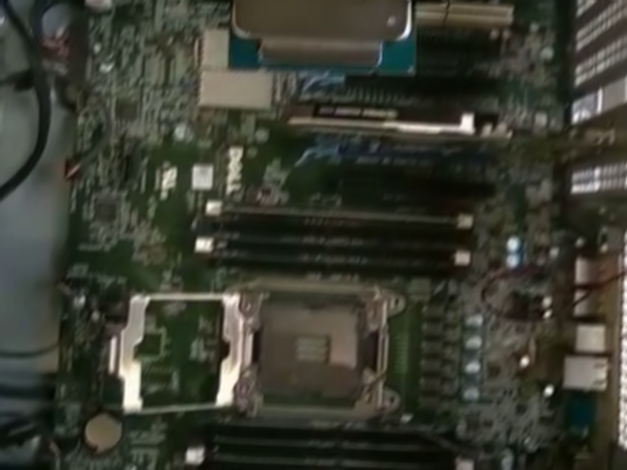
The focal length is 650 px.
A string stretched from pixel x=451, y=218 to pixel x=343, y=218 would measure 2.4 in.
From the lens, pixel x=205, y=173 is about 15.1 in away.
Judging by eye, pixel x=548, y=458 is 14.8 in from the camera.
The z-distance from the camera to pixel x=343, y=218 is 14.8 in.
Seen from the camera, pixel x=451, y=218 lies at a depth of 14.1 in.
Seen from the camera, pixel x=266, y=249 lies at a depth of 15.0 in.
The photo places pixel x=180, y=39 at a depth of 15.0 in.
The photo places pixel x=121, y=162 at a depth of 15.2 in.
